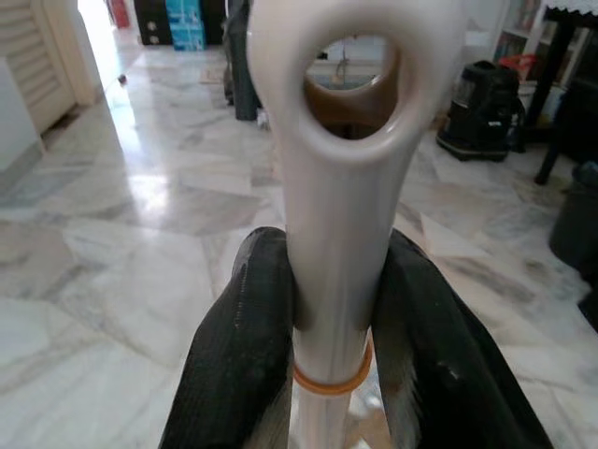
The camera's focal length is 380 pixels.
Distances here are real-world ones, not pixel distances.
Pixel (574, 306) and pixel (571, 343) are 15.7 centimetres apart.
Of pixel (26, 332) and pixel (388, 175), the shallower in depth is pixel (388, 175).
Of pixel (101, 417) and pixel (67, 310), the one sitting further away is pixel (67, 310).
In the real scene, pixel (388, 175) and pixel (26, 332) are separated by 118.0 centimetres, point to point.
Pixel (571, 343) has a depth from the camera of 98.5 centimetres.
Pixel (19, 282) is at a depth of 109.1 centimetres.
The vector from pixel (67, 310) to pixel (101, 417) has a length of 34.3 centimetres.
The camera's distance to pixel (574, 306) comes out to 109.5 centimetres.
